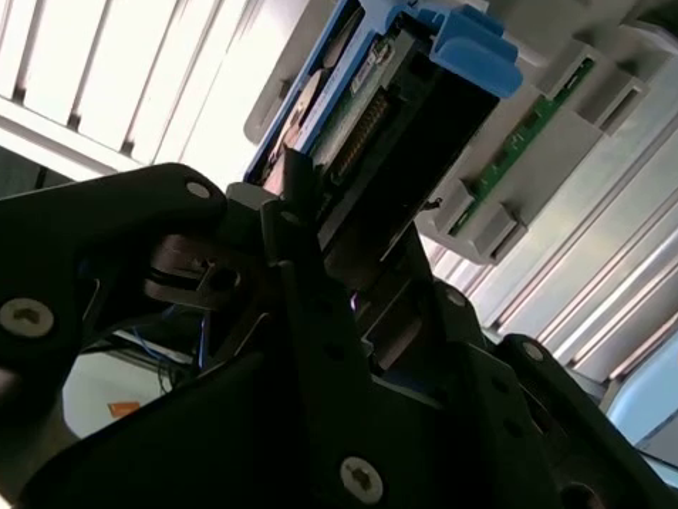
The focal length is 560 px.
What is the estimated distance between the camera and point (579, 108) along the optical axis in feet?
1.204

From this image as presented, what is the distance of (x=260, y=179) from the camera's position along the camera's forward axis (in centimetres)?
23.6

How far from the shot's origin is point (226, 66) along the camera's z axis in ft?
1.174

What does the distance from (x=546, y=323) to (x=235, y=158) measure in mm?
277

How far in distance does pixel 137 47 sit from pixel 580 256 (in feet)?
1.137

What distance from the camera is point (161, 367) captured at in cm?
132.5

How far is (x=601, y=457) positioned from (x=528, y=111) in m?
0.301

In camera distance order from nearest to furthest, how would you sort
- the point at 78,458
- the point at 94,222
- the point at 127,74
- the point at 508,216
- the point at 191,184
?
the point at 78,458
the point at 94,222
the point at 191,184
the point at 127,74
the point at 508,216

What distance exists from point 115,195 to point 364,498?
0.213 feet

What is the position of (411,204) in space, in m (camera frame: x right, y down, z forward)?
(0.016, -0.011, 0.129)

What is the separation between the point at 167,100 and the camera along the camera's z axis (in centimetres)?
36.9

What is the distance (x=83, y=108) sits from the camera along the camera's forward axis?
1.221ft

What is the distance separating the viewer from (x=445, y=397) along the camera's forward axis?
9.9 centimetres

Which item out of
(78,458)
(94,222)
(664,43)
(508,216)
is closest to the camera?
(78,458)

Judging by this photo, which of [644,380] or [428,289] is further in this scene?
[644,380]

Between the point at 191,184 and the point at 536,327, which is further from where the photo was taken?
the point at 536,327

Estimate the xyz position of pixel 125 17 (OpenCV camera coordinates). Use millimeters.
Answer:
(-134, -148, 341)

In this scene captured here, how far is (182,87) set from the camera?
36.4 centimetres

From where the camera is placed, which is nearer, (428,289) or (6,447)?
(6,447)

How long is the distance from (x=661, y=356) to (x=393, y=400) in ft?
1.381

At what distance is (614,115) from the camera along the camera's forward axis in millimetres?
350

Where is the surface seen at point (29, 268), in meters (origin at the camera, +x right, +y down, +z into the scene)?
(-0.042, 0.002, 0.074)

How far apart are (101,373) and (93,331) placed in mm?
1411
